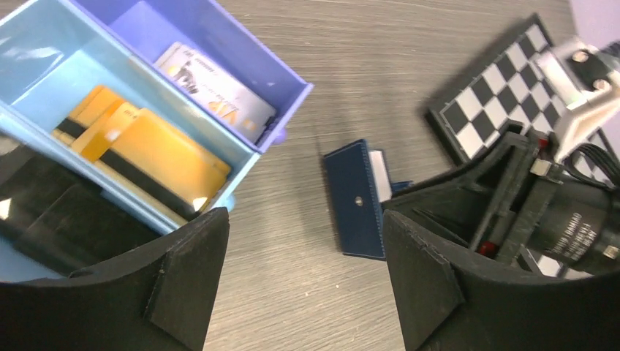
1. When the lilac tray at (149,23) is moved to the card holder at (360,184), is the motion up or down in the image?
(a) up
(b) down
b
2. Assuming the camera doesn't move, which way should the lilac tray at (149,23) be pushed sideways so it sits in the horizontal centre of the image?
(a) right
(b) left
a
3. Would a person carrying the card holder at (360,184) over to the lilac tray at (149,23) have to move it toward the right or the left side of the photo?
(a) left
(b) right
a
